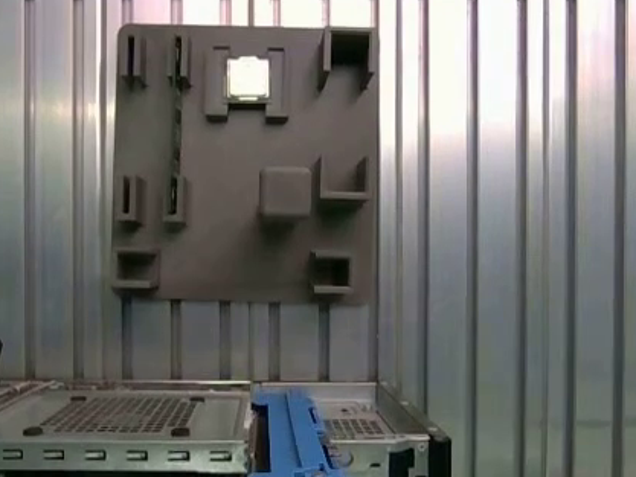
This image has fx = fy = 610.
Camera-to-point (397,258) range? Answer in centimetres. Digits only.
Answer:
49.4
Now determine: point (93,390) or point (566,339), which is farther from the camera?
Answer:
point (566,339)
How far apart, point to point, are point (128,5) and point (566,339)? Answer in centimetres. Digits only.
Answer:
44.5
